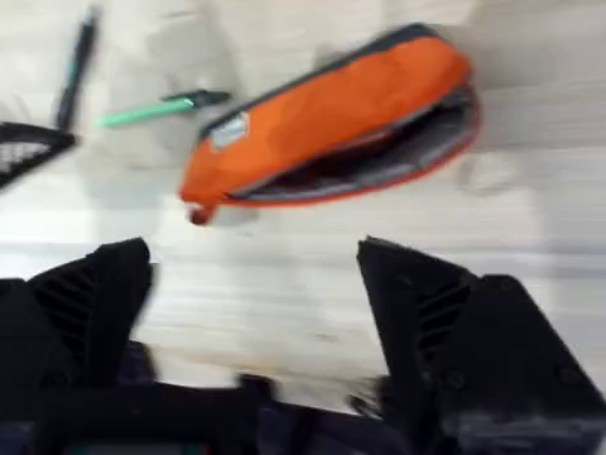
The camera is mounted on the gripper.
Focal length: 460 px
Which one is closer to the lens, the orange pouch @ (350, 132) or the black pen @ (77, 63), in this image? orange pouch
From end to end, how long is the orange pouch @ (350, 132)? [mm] 209
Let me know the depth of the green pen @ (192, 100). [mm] 406
